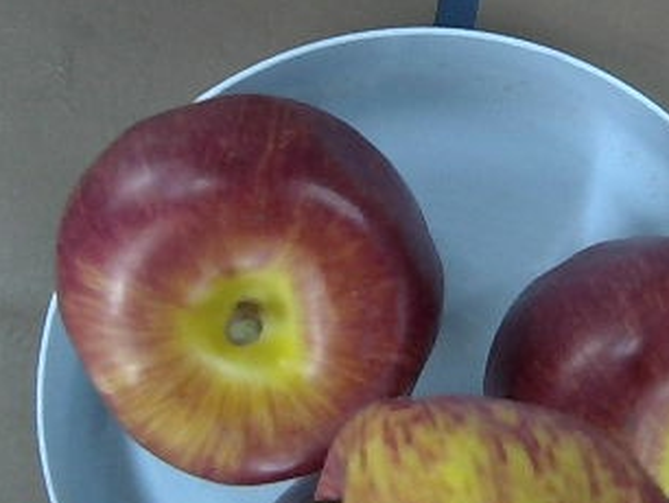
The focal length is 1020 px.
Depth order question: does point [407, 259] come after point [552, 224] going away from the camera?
no

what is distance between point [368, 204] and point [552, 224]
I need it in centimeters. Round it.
about 8 cm

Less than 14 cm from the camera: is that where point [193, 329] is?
no

